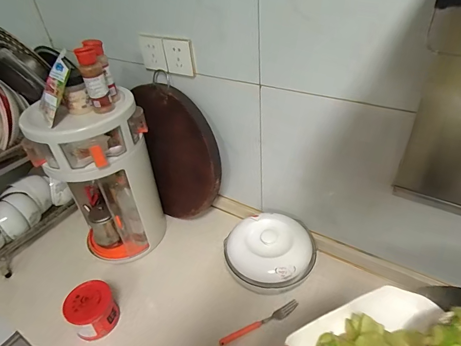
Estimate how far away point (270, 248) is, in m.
0.727
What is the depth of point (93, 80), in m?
0.635
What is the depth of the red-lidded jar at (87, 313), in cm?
72.1
